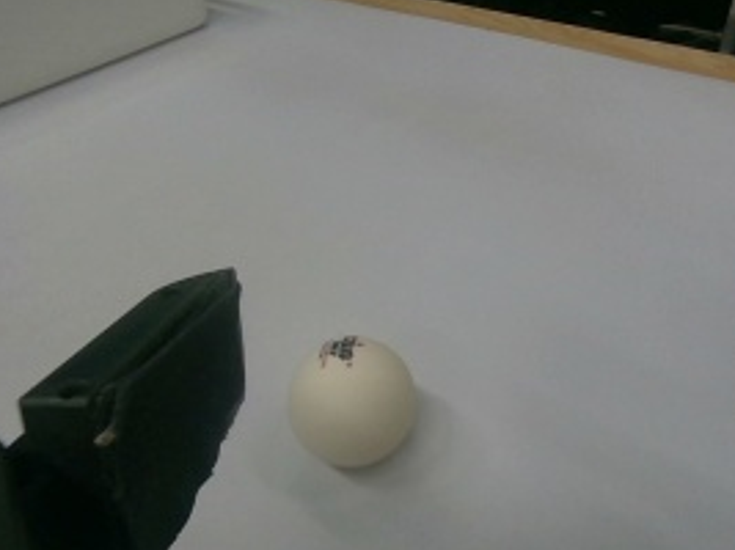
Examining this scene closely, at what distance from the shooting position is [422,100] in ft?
1.282

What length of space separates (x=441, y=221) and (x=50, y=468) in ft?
0.787

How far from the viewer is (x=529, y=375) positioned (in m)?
0.217

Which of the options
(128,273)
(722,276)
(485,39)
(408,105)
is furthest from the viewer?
(485,39)

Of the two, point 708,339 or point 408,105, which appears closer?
point 708,339

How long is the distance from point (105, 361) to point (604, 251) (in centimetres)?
23.7

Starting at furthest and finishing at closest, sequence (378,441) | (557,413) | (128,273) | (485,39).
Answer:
1. (485,39)
2. (128,273)
3. (557,413)
4. (378,441)

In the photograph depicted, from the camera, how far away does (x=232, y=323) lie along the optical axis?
0.090m

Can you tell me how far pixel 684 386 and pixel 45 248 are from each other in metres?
0.291

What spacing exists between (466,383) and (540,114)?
21.4 centimetres

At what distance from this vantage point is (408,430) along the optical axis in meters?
0.205

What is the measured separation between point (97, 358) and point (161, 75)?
43.0 centimetres

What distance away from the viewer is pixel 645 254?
25.8 cm

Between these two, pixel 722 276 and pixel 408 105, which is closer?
pixel 722 276

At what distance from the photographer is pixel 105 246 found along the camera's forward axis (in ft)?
0.991

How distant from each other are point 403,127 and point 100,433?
323mm

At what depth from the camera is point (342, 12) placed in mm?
530

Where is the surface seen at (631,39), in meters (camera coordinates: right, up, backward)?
(0.216, 0.192, -0.464)

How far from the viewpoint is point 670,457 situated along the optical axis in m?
0.186

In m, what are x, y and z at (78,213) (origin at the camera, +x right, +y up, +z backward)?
(-0.148, 0.032, -0.326)

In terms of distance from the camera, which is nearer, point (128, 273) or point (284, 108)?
point (128, 273)

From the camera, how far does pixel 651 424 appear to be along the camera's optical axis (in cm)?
19.5

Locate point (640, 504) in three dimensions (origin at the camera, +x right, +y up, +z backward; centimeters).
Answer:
(8.4, -7.1, -17.6)
